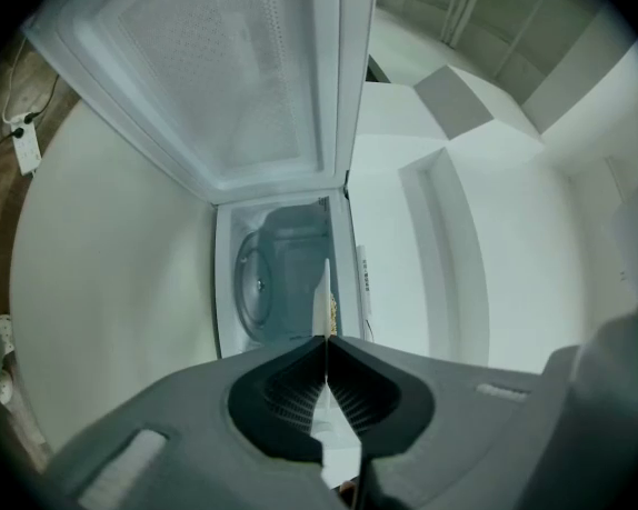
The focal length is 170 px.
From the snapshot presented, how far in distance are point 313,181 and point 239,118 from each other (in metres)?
0.134

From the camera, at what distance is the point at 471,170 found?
477 mm

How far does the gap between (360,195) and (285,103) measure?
0.579 meters

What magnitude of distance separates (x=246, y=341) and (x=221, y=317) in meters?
0.065

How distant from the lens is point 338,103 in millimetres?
120

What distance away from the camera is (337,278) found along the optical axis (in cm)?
24.9

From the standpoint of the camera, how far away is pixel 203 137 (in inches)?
5.75

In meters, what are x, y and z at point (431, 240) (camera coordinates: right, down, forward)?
(0.462, -0.061, 0.602)

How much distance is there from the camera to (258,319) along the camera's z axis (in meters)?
0.342

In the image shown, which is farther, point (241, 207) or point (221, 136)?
point (241, 207)

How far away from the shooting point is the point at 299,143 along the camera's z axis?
176 millimetres

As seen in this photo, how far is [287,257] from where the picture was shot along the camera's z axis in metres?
0.537

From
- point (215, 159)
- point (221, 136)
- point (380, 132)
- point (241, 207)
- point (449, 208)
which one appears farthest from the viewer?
point (449, 208)

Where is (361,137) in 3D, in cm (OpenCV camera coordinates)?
(14.1, -40.6, 49.4)

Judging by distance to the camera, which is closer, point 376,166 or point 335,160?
point 335,160

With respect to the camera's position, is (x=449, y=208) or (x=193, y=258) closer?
(x=193, y=258)

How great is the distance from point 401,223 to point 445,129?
448 mm

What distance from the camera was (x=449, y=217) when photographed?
1.858 ft

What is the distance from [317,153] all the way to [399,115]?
618mm

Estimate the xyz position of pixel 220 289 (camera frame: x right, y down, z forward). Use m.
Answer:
(-0.164, 0.057, 0.257)

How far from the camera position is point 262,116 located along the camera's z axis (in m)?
0.138

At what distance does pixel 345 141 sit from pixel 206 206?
0.829ft

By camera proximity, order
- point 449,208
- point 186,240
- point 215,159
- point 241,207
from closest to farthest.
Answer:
point 215,159
point 186,240
point 241,207
point 449,208
